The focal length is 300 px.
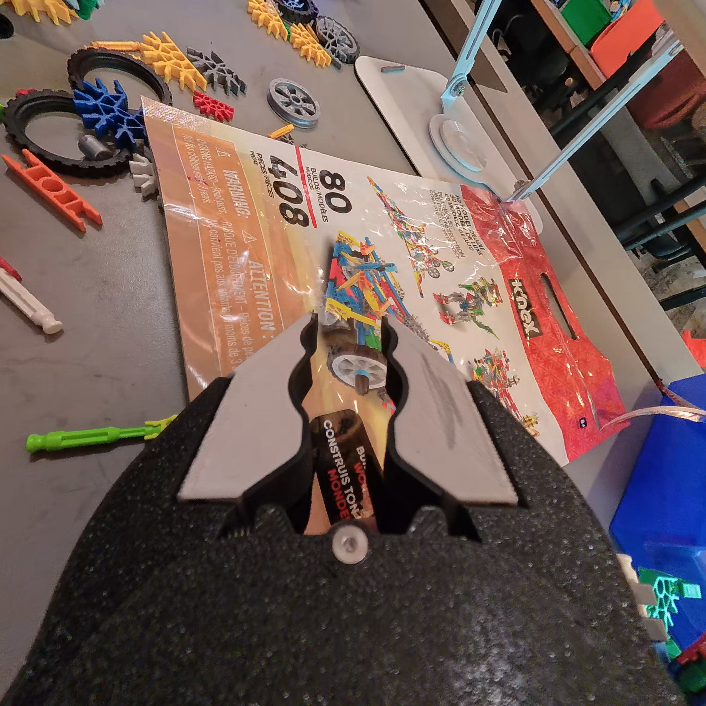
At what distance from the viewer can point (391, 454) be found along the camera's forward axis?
0.236ft

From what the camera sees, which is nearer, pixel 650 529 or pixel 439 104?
pixel 650 529

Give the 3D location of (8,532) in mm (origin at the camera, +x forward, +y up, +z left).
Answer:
(95, -56, 108)

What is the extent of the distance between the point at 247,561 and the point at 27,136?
20.2 centimetres

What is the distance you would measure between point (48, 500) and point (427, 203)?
286 mm

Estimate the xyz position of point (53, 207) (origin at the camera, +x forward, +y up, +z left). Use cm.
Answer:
(13.0, 6.3, 13.0)

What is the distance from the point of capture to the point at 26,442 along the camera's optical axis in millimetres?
100

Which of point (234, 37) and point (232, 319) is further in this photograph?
point (234, 37)

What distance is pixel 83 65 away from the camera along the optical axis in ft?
0.505

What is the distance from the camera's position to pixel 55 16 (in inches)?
6.14

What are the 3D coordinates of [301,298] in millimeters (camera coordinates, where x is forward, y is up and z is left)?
(160, 29, 27)

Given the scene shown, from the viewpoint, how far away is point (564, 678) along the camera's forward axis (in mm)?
39

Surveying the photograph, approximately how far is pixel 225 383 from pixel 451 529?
0.233ft

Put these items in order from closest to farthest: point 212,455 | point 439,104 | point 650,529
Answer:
point 212,455, point 650,529, point 439,104

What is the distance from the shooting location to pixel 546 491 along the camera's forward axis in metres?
0.064

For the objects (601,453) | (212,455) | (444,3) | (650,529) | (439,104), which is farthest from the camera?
(444,3)

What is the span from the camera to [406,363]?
0.102 m

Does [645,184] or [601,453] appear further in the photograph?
[645,184]

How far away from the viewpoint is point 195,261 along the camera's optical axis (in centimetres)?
13.2

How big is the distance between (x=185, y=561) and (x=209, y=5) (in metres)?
0.341

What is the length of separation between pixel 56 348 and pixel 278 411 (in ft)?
0.328

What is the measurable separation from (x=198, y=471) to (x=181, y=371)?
8.0 centimetres

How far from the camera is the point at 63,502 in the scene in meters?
0.103
